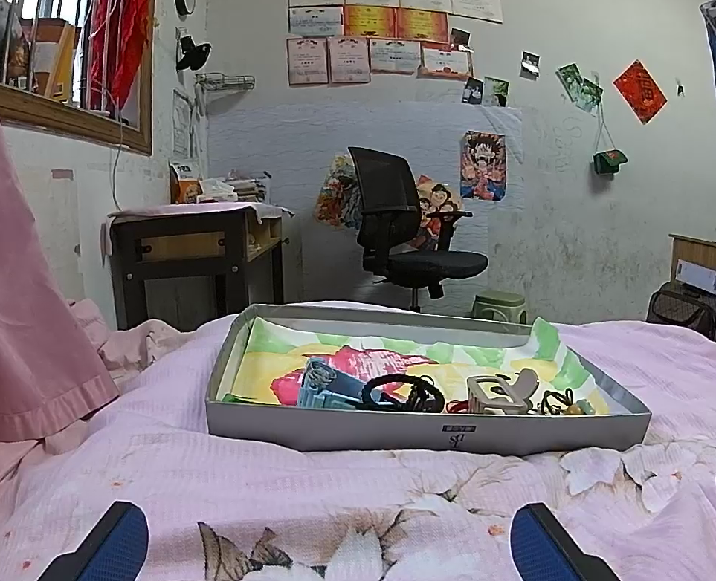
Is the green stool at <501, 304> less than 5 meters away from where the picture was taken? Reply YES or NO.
YES

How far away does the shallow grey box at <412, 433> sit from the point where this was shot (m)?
Close to 0.283 meters.

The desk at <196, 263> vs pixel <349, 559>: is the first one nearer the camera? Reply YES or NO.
NO

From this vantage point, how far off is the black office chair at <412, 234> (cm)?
227.9 centimeters or so.

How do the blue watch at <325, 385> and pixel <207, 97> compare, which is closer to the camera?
The blue watch at <325, 385> is closer.

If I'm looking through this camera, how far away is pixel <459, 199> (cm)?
That's 235.1 centimeters.

